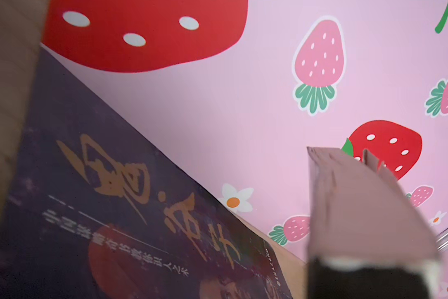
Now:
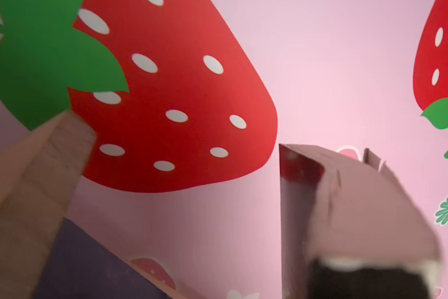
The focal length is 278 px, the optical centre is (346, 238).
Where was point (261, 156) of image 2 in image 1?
[234, 30]
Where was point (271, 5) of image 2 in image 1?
out of view
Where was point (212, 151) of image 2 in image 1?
[182, 22]
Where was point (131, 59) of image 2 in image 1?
out of view
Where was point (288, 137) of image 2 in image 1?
[260, 4]
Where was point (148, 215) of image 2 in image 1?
[130, 99]
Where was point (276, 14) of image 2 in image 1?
out of view
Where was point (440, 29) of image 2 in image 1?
out of view
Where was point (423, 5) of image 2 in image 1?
out of view
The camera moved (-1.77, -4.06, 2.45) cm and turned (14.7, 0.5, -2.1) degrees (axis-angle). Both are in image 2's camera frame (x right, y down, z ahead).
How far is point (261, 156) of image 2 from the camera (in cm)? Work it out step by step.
Same point in image 1: (234, 30)
Lens distortion: small, but non-square pixels can throw off triangulation
Depth by eye ≈ 27.9 cm
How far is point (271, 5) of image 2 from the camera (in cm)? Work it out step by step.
Same point in image 1: out of view, so can't triangulate
Depth by eye ≈ 21.7 cm
